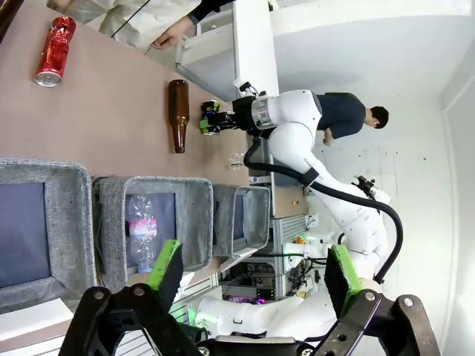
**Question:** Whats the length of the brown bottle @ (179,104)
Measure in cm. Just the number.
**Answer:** 19.5

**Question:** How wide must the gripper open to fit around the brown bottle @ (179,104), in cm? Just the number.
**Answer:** 5.2

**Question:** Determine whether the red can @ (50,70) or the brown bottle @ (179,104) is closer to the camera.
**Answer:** red can

